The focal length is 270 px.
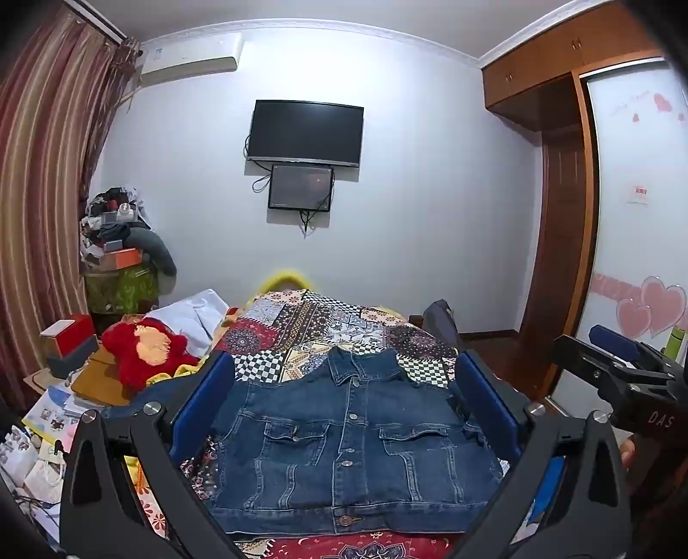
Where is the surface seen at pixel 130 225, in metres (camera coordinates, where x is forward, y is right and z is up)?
(1.309, -1.436, 0.339)

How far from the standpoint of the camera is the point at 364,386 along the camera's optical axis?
586 mm

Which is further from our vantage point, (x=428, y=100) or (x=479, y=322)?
(x=479, y=322)

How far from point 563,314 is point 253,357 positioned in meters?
2.228

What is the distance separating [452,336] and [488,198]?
116.5 centimetres

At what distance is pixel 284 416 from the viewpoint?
1.609ft

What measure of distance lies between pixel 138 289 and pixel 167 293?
37.4cm

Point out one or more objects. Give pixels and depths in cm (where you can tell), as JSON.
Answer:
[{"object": "red plush toy", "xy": [146, 357], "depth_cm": 55.8}, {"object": "dark blue denim jacket", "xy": [348, 446], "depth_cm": 40.5}, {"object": "patchwork bedspread", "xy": [327, 322], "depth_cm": 95.3}, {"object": "wardrobe", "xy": [572, 215]}]

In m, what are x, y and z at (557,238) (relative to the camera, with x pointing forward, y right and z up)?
(1.719, 1.809, 0.333)

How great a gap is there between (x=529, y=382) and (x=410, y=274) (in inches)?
50.48

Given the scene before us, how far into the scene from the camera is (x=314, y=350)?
0.733m

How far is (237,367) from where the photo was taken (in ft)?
2.056

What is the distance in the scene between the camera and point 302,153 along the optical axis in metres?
1.580

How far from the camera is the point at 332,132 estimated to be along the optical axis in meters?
1.574

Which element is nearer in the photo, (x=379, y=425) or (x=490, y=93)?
(x=379, y=425)

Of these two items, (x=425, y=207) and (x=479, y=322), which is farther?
(x=479, y=322)

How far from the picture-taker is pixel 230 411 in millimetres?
471

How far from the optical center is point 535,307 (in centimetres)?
196.5
